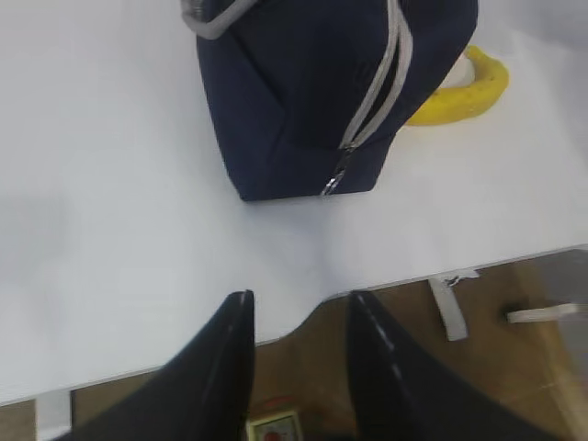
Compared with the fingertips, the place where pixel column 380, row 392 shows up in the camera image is lower.
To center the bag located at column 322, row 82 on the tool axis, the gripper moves 1 inch to the right and 2 inches up.
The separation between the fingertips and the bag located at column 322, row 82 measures 8 inches.
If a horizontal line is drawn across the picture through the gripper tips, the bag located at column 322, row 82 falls above it.
